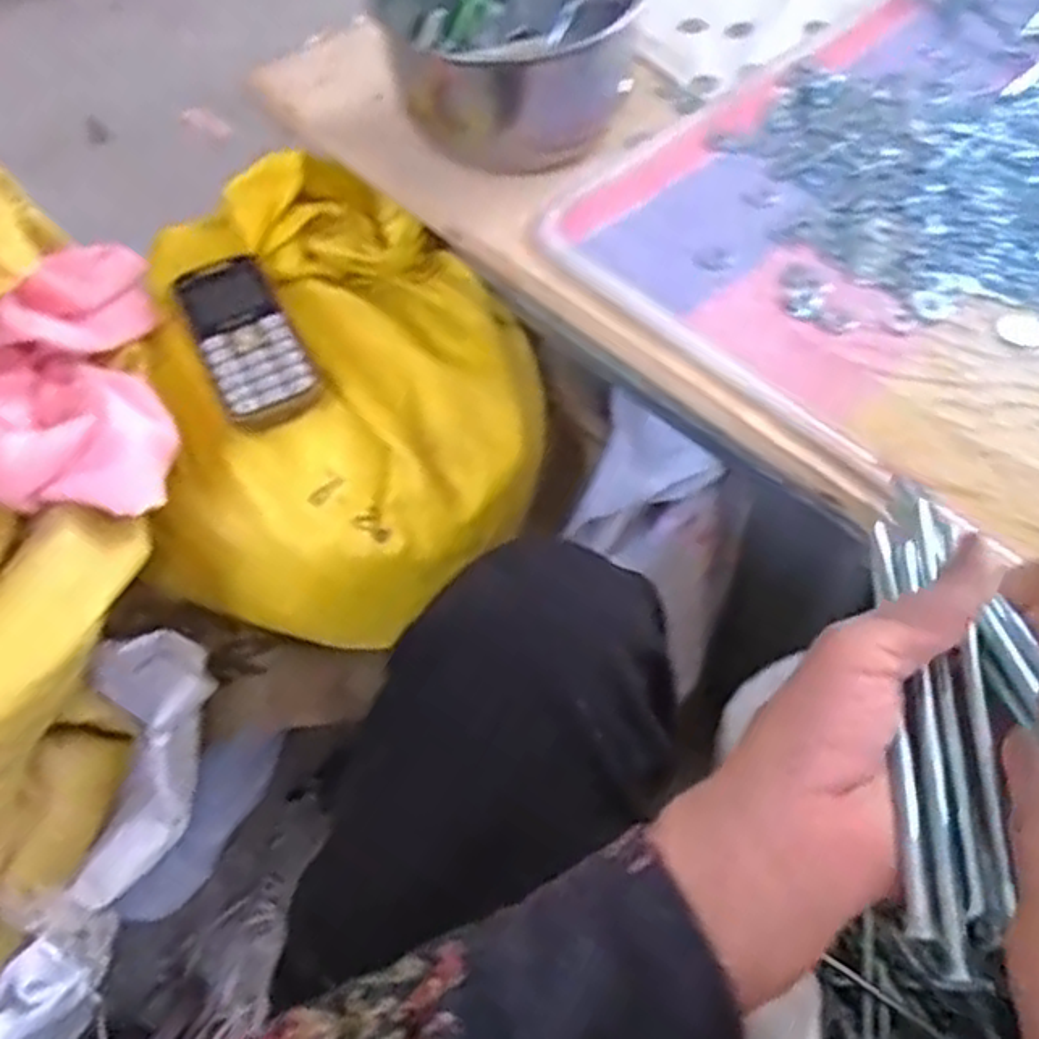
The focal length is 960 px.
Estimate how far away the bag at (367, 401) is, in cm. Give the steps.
Endpoints: (334, 162), (334, 650)
Real size ~ 30.4 cm
Size in the image = 650 - 162 = 488 px
Distance from the camera = focal length * real size / size in the image = 960 * 30.4 / 488 = 59.8 cm
